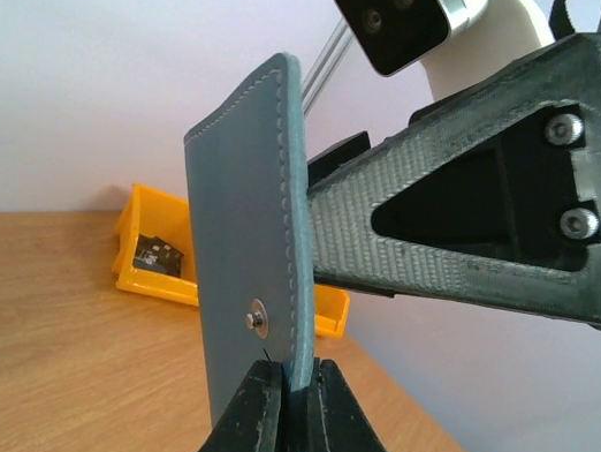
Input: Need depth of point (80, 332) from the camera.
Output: The distance between the lens and point (80, 332) is 48 cm.
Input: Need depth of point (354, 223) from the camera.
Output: The distance between the lens and point (354, 223) is 9 cm.
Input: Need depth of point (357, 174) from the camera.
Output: The distance between the lens and point (357, 174) is 9 cm.
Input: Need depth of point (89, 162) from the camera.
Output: The distance between the lens and point (89, 162) is 62 cm.
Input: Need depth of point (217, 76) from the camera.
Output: The distance between the lens and point (217, 76) is 69 cm.
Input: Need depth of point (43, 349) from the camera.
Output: The distance between the lens and point (43, 349) is 44 cm.
